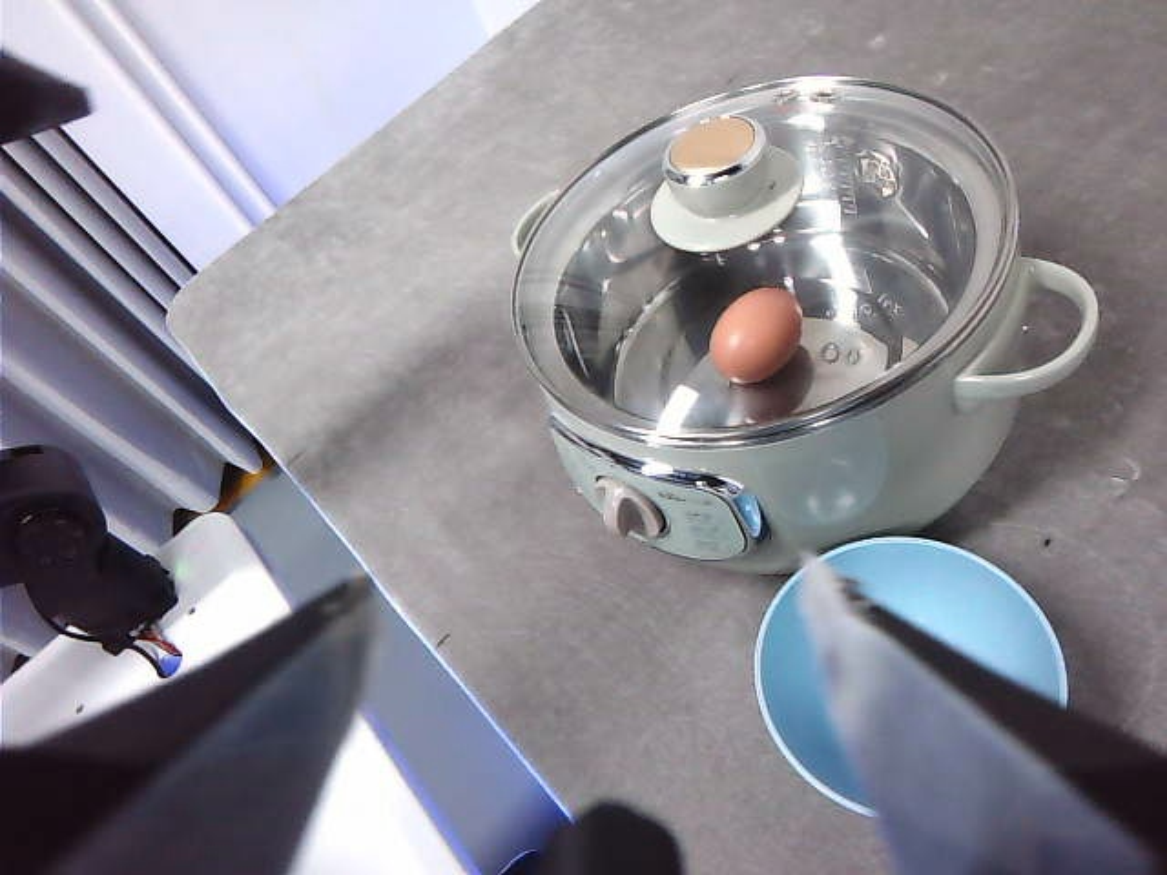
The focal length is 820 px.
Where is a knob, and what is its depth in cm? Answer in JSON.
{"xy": [629, 511], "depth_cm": 38.5}
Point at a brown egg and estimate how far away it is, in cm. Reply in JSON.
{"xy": [759, 327], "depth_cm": 42.9}
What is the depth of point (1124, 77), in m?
0.566
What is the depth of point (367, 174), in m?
0.842
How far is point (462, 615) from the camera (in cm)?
49.3
